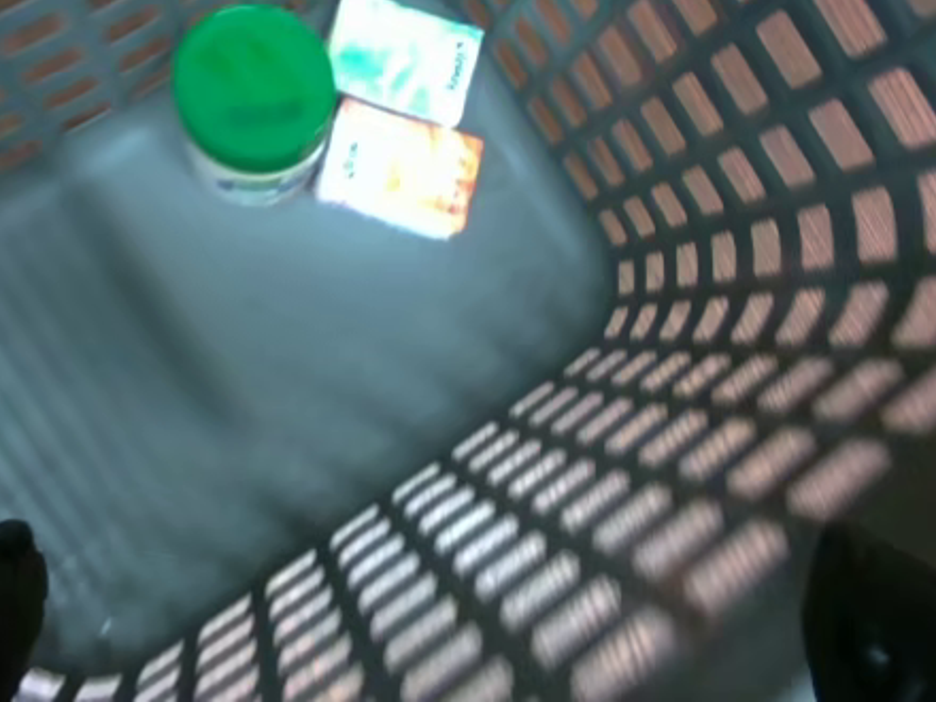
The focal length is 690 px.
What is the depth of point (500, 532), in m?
0.248
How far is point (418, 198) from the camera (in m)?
0.350
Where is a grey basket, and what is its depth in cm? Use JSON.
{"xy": [745, 279], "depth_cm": 28.6}
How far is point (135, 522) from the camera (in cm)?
33.8
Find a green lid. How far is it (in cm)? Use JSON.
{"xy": [252, 62], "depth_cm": 27.7}
